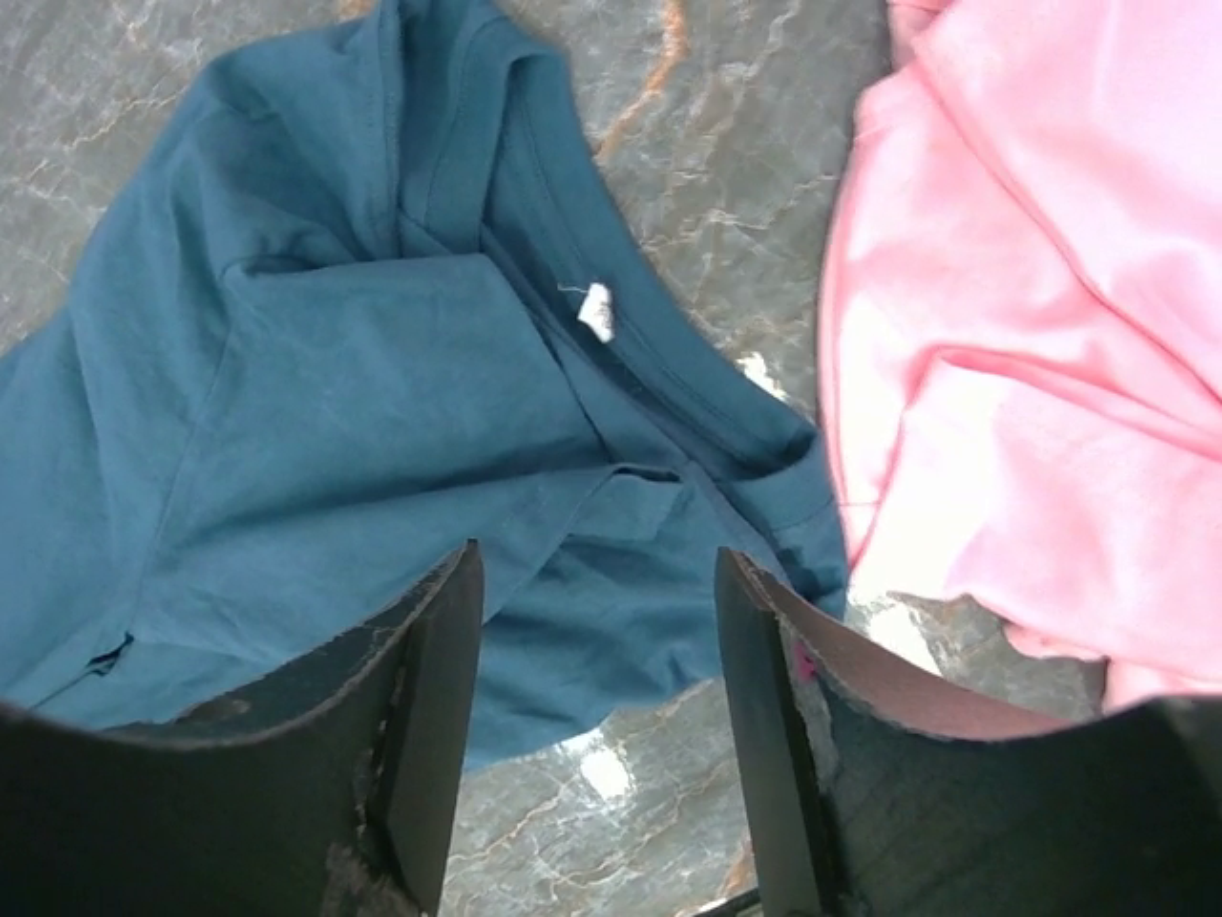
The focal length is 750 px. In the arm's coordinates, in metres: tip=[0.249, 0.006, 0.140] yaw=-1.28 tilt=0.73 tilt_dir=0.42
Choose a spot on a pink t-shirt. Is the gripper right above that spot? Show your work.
Pink t-shirt: pixel (1032, 344)
Going straight down, the gripper lands at: (635, 484)
Offset right in the picture ≈ 0.126 m
Offset up in the picture ≈ 0.044 m
Picture right, in the arm's axes = (cos(yaw), sin(yaw)) = (cos(-1.28), sin(-1.28)) = (0.287, -0.958)
Picture up, in the arm's axes = (-sin(yaw), cos(yaw)) = (0.958, 0.287)
Move = offset right · picture right + offset up · picture up = 0.126 · (0.287, -0.958) + 0.044 · (0.958, 0.287) = (0.078, -0.108) m
New position = tip + move = (0.249, 0.006) + (0.078, -0.108) = (0.327, -0.102) m
Distance to move = √(0.078² + (-0.108)²) = 0.133 m
Lined up (within 0.02 m)? 0.133 ≥ 0.02, so no
